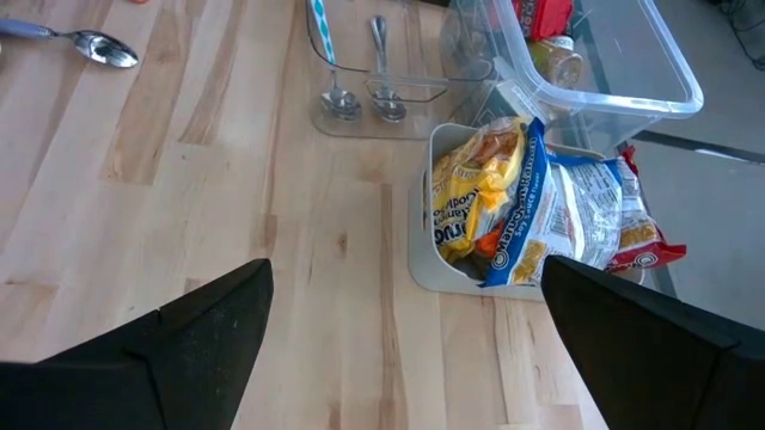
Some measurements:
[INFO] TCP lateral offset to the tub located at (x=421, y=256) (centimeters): right 2.5
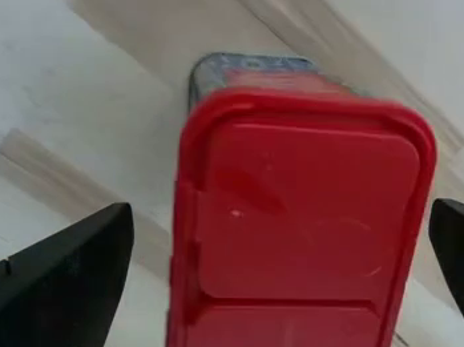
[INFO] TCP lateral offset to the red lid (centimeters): left 0.3
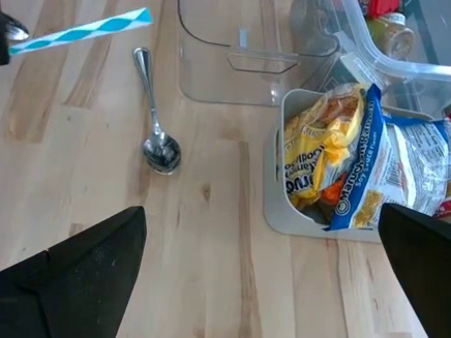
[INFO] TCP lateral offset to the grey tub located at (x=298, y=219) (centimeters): right 4.4
